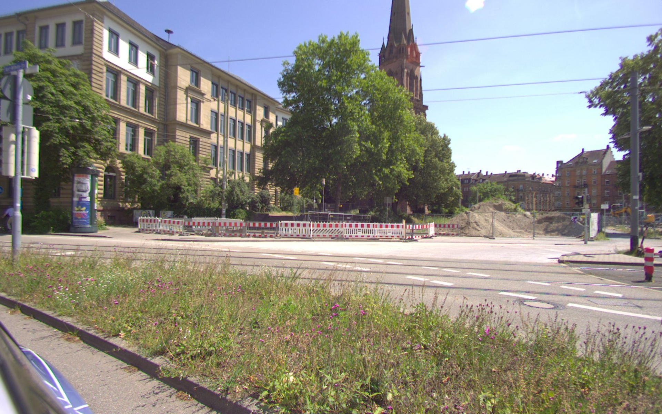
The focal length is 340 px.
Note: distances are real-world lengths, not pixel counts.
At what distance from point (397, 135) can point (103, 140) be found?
88.9ft

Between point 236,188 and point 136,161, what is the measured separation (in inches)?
421

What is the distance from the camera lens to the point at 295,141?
1470 inches

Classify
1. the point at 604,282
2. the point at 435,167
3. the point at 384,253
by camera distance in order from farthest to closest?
the point at 435,167 > the point at 384,253 > the point at 604,282

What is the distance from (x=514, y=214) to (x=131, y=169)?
4069 cm

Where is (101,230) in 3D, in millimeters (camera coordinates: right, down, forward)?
(-17499, 1872, 26847)

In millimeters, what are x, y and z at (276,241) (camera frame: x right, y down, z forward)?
(-2936, 2076, 20589)

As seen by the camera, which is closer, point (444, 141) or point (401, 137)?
point (401, 137)

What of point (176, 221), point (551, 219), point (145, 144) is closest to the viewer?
point (176, 221)

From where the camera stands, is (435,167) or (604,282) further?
(435,167)

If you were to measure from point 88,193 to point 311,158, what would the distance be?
18.9m

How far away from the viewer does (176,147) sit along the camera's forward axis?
31.8 metres

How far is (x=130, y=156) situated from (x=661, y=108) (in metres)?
49.3

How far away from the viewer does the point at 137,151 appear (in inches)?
1411

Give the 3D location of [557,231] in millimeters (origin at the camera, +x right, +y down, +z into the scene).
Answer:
(22120, 2359, 32881)

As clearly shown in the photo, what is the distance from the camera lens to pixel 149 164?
32.3 meters

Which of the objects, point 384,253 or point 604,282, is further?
point 384,253

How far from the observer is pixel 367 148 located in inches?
1305

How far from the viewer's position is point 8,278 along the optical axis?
581 cm

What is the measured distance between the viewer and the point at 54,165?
76.4 ft

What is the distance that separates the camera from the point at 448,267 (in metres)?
10.3

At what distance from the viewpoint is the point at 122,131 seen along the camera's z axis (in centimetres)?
3379

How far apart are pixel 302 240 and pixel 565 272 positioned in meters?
14.7
